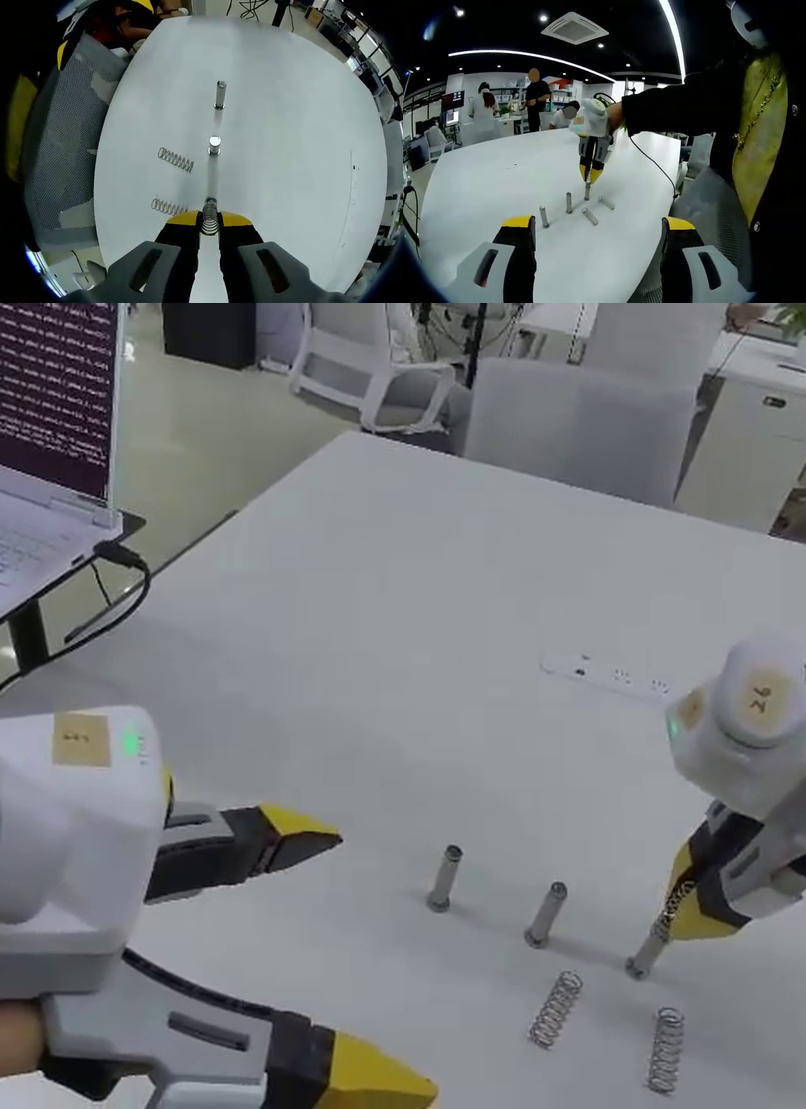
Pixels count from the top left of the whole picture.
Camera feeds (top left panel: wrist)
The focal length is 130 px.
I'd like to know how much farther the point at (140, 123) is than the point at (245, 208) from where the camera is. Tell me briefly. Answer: Estimated 2.6 centimetres.
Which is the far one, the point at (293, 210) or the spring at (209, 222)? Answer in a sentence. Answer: The point at (293, 210) is more distant.
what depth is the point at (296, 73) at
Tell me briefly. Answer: 21.5 centimetres or so.
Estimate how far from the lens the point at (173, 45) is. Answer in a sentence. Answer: I'd estimate 23.6 centimetres.
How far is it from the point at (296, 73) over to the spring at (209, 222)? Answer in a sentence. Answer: It comes to 33.7 centimetres.
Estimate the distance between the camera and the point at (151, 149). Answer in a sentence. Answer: I'd say 19.2 centimetres.
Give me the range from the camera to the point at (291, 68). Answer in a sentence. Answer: It's 21.9 centimetres away.
